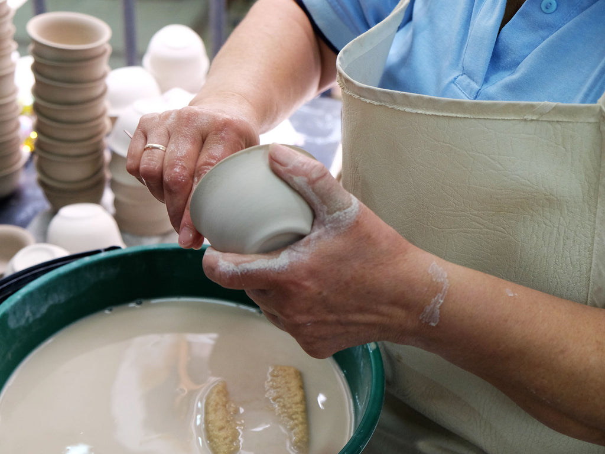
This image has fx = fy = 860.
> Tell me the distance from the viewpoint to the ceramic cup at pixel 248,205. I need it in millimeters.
566 mm
